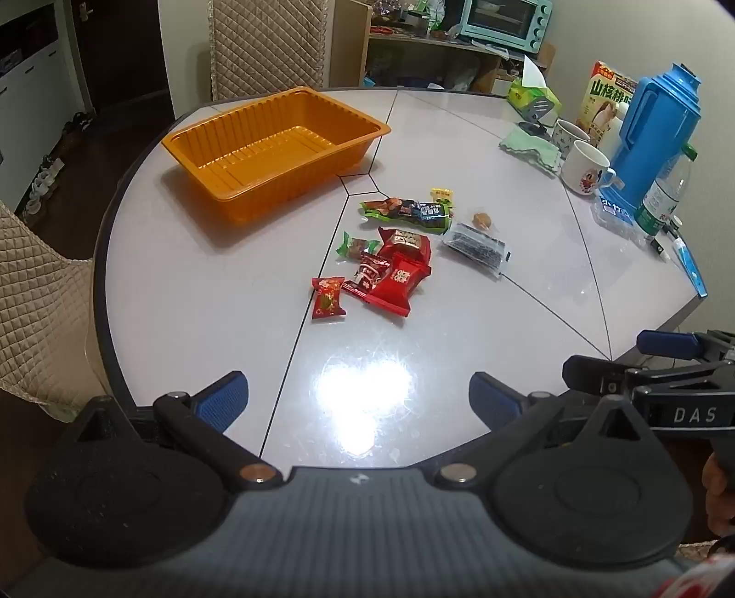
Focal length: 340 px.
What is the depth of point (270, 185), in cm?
38.3
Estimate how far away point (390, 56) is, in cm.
131.7
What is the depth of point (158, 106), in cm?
205.2
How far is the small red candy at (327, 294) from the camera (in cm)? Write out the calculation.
True size ≈ 4.2 cm
Opposite edges: (327, 278), (329, 320)
Size in pixels = √((329 - 327)² + (320 - 278)²) = 42 px
Depth = focal length × true size / size in pixels = 340 × 4.2 / 42 = 34.0 cm
